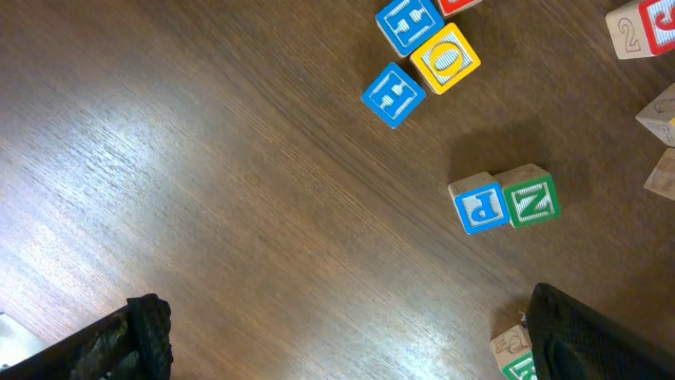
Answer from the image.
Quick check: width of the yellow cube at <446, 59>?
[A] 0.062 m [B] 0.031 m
B
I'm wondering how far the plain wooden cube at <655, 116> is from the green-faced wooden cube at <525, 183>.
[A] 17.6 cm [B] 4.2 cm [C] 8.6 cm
C
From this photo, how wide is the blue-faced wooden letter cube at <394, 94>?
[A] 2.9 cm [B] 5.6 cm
A
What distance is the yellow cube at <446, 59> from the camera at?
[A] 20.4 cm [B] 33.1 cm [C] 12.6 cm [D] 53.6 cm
A
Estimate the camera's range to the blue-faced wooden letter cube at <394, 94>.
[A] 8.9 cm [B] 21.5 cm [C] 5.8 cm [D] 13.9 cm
B
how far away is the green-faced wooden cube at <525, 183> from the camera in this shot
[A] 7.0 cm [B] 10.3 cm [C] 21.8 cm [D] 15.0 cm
C
